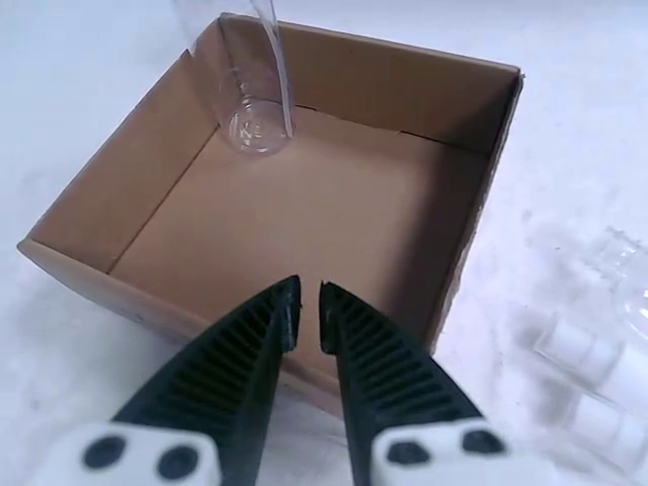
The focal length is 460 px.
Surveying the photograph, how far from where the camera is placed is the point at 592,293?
0.206 m

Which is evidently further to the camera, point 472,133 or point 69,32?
point 69,32

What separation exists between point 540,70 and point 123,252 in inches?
10.73

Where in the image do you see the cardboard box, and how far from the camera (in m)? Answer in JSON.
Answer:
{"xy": [405, 86], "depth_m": 0.237}

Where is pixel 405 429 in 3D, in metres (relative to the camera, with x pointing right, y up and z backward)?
(0.013, -0.034, -0.082)

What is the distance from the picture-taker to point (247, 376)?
0.099 metres

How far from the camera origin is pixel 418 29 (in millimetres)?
329

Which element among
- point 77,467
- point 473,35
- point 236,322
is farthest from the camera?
point 473,35

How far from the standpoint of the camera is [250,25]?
221mm

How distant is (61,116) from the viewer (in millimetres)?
318

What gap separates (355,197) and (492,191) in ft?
0.238

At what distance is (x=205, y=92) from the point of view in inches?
9.98

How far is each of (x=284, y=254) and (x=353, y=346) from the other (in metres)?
0.126

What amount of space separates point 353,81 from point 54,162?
198 mm

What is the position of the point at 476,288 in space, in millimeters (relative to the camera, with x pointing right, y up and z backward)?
(66, -21, -213)

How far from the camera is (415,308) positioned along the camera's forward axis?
20.9 centimetres

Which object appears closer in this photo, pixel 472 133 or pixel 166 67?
pixel 472 133

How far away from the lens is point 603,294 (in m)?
0.205

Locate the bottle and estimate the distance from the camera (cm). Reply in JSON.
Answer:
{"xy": [248, 90], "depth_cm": 26.1}
